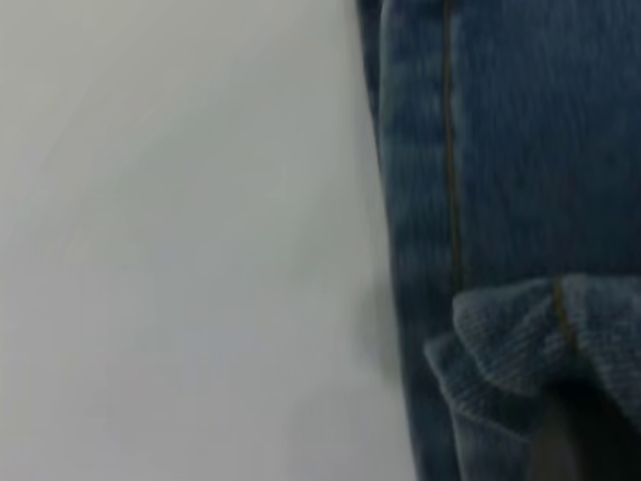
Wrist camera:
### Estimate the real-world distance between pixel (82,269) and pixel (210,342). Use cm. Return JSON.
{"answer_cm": 4}

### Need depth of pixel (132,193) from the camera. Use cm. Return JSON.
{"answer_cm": 22}

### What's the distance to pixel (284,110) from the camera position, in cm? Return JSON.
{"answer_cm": 22}

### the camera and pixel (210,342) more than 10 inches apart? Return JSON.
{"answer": false}

